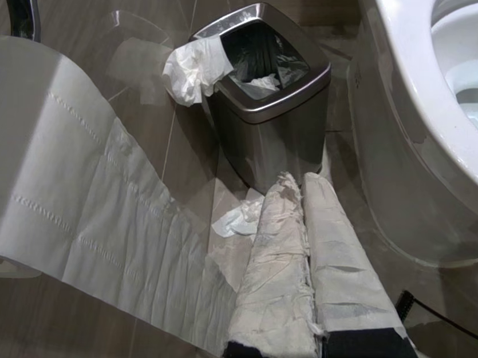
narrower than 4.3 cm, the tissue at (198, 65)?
no
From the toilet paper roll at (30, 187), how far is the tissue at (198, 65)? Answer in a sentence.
The distance separating the toilet paper roll at (30, 187) and the tissue at (198, 65) is roughly 47.9 cm.
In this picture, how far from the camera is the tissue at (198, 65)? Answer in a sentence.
Seen from the camera, the tissue at (198, 65) lies at a depth of 58.5 cm.
